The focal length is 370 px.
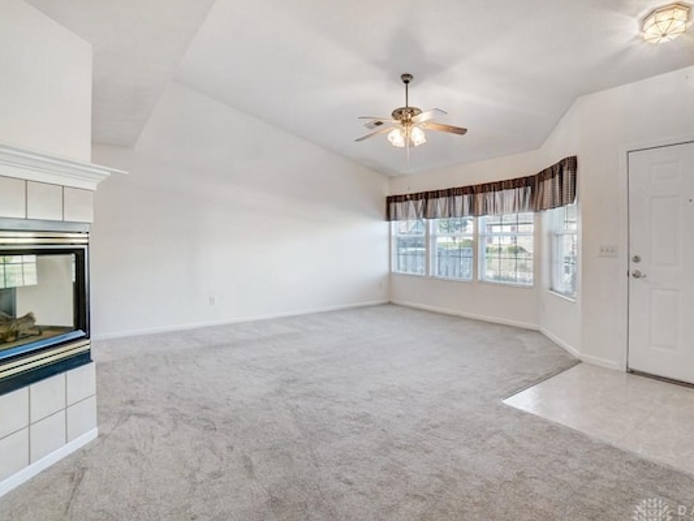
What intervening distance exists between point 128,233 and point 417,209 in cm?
461

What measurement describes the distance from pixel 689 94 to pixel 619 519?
3.33 m

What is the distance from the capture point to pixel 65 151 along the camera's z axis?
224cm

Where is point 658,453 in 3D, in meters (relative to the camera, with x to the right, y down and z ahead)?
(1.82, 1.13, 2.10)

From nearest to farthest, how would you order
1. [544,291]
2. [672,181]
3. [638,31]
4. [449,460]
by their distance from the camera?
[449,460] → [638,31] → [672,181] → [544,291]

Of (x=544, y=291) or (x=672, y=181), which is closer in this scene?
(x=672, y=181)

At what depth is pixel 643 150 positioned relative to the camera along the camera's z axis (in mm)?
3242

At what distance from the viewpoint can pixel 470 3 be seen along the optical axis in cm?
264

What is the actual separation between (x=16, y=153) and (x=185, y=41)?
1.57m

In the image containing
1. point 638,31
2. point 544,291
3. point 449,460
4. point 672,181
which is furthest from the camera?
point 544,291

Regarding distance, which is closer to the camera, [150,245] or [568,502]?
[568,502]

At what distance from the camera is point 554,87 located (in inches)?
142

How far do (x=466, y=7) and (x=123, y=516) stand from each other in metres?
3.71

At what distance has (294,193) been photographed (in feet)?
20.7

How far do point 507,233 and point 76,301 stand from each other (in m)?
5.26

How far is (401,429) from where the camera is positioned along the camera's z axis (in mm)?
2434

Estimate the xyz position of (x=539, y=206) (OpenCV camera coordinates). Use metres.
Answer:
(2.56, -0.72, 4.79)

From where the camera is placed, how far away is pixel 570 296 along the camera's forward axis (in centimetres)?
417

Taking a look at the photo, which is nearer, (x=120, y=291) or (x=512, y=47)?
(x=512, y=47)

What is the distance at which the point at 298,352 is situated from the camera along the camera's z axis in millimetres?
4220

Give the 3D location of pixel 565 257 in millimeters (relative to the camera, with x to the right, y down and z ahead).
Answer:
(2662, -43, 4381)

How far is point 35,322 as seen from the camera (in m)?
2.20

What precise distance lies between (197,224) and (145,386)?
8.93 feet
